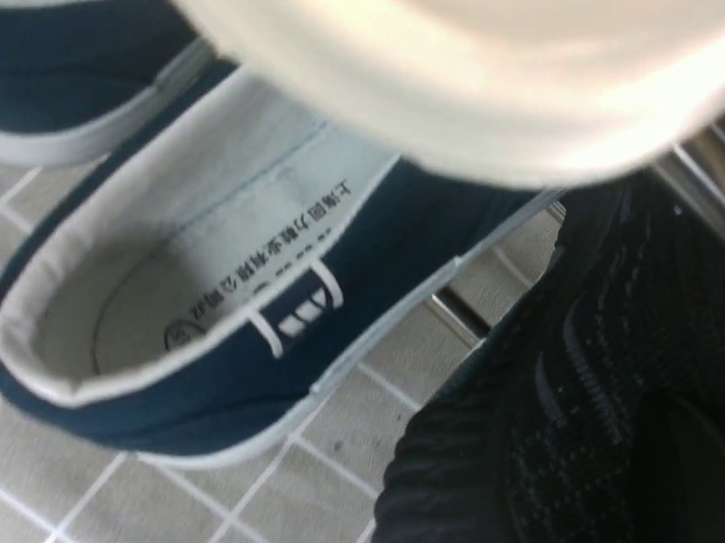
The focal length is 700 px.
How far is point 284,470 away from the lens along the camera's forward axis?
288 millimetres

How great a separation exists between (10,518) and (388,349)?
0.155 m

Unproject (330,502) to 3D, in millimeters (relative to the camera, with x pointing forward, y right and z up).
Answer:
(290, -13, -95)

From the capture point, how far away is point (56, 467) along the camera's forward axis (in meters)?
0.271

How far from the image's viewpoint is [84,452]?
27.4cm

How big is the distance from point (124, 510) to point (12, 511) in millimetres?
38

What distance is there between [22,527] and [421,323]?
6.73 inches

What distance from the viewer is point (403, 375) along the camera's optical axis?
303 mm

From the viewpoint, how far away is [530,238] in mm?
327

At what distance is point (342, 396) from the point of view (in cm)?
29.7

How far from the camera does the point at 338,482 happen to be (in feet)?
0.957

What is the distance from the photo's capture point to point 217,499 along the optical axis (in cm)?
28.1

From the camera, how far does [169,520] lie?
276 mm

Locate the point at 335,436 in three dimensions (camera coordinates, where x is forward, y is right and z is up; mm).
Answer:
(294, -11, -69)

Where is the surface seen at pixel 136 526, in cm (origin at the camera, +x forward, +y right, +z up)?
(27.4, -8.5, -9.7)
